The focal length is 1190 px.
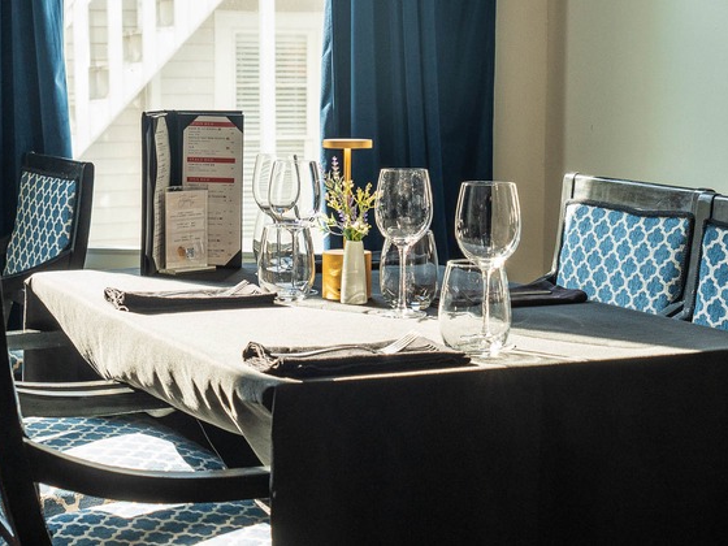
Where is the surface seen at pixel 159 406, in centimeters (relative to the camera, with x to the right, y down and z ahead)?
(-38, 25, 222)

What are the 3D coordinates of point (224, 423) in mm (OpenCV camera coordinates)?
(-199, 214, 1694)

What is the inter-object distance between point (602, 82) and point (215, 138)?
169cm

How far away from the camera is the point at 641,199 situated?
9.23 feet

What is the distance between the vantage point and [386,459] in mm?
1541

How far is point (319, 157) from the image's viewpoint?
163 inches

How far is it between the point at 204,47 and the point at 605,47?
1690 mm

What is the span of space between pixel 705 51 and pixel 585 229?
0.73 m

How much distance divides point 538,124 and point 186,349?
2.68m

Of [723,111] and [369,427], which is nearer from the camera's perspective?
[369,427]

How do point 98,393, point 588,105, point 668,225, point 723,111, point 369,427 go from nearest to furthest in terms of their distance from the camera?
point 369,427
point 98,393
point 668,225
point 723,111
point 588,105

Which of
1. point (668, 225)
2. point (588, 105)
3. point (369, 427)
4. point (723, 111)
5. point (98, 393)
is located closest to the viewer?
point (369, 427)

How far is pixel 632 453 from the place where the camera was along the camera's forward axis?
5.52 feet

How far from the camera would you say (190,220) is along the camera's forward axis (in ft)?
8.34

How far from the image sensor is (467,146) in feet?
13.5

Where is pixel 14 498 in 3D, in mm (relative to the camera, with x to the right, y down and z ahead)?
(-463, 300, 1571)

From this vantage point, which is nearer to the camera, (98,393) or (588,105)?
(98,393)

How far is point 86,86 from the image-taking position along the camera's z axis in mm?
4352

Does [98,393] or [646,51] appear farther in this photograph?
[646,51]

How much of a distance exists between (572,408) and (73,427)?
110cm

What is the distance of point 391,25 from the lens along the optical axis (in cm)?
395

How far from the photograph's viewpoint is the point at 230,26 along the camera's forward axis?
187 inches

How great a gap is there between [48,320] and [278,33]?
215 centimetres
